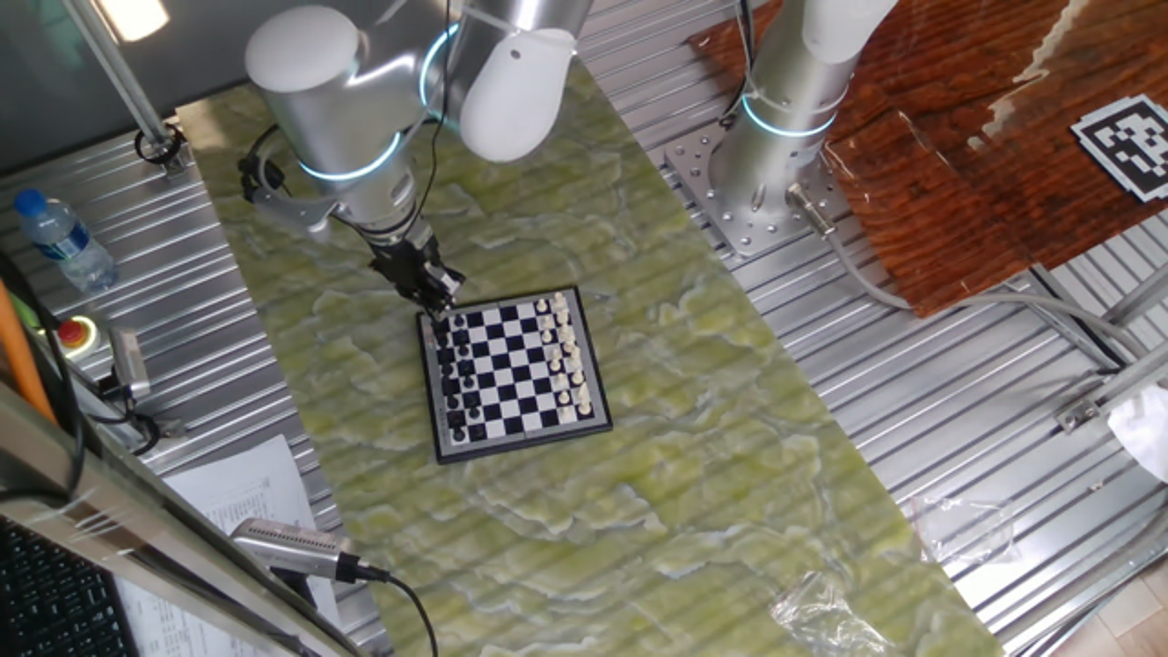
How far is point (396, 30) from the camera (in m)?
0.707
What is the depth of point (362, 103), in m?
0.722
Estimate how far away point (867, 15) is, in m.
0.916
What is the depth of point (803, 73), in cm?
99.0
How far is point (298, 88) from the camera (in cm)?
68.5
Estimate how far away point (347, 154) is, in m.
0.756
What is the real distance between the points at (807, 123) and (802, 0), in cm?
19.0
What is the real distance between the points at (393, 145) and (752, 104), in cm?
50.3
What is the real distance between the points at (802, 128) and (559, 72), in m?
0.473
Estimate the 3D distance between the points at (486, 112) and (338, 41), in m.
0.130
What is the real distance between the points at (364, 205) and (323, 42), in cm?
18.5
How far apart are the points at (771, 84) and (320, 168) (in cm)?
55.8
